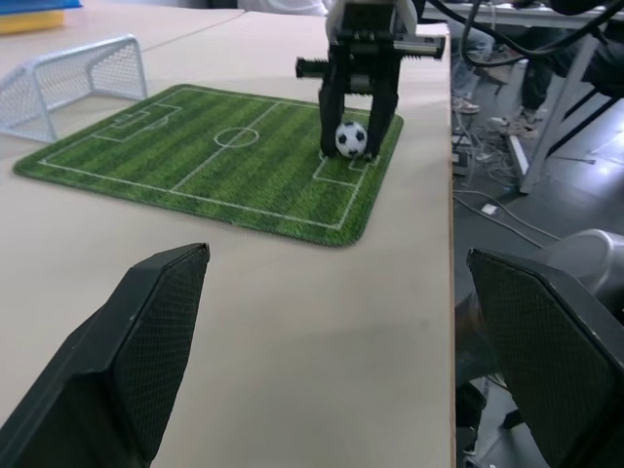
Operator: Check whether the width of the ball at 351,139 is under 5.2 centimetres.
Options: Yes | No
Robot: Yes
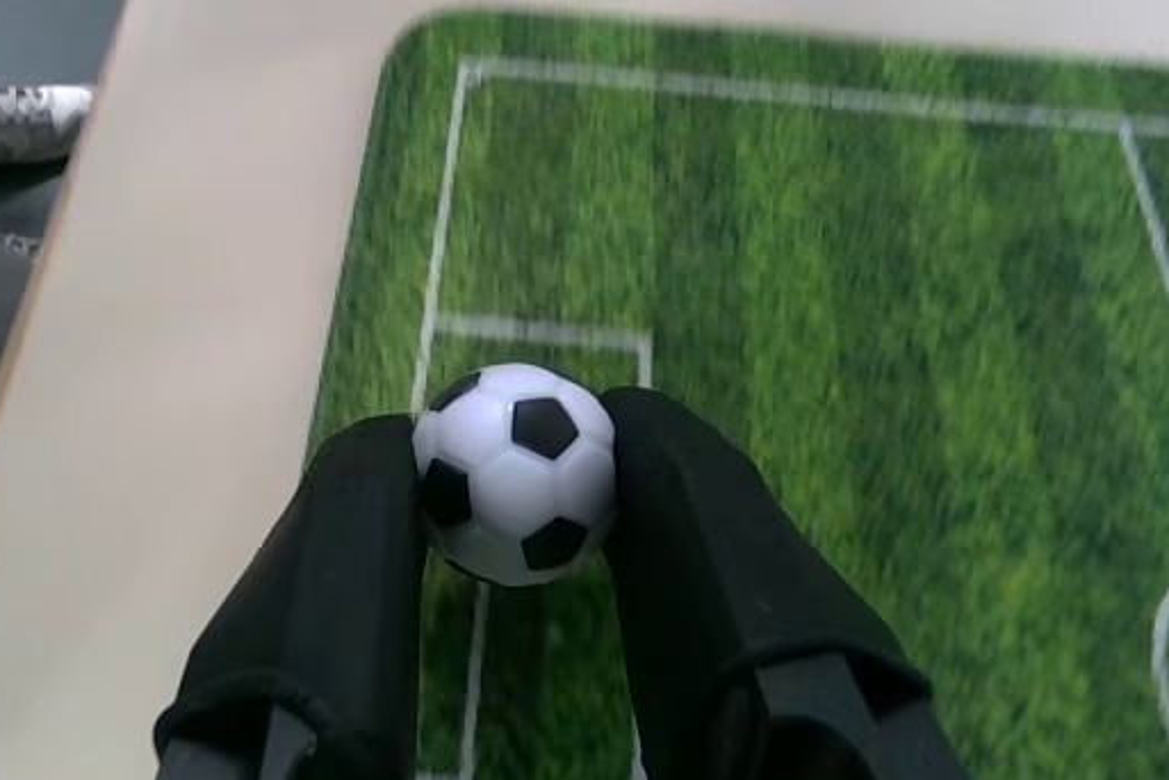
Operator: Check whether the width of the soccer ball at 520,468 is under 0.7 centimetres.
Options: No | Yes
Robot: No
